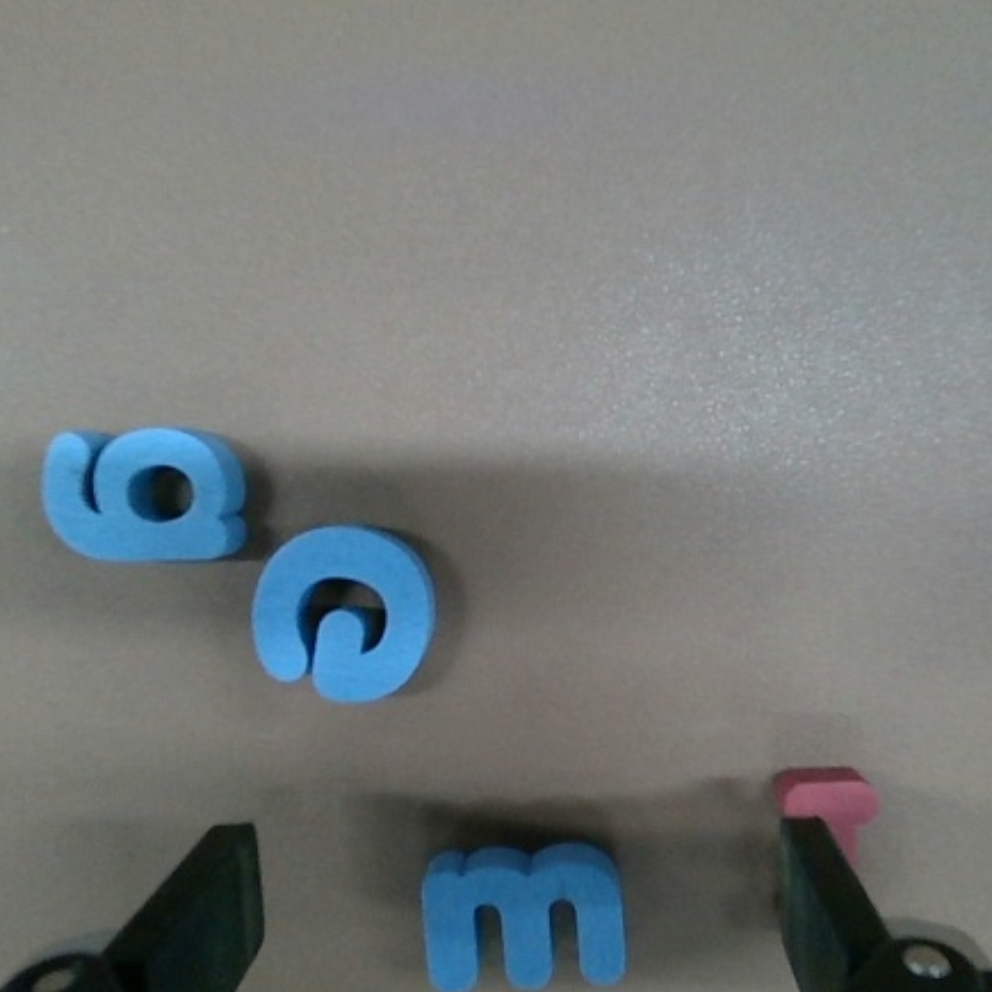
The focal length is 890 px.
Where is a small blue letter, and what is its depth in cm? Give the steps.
Pixel: (101, 509)
Edge pixels: (42, 494), (242, 494)
Apparent span = 242 - 42 = 200 px
Physical span ≈ 3.4 cm
Depth = focal length · physical span / apparent span = 890 · 3.4 / 200 = 15.1 cm
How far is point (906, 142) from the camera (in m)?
0.157
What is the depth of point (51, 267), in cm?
15.8
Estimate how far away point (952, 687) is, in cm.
16.4
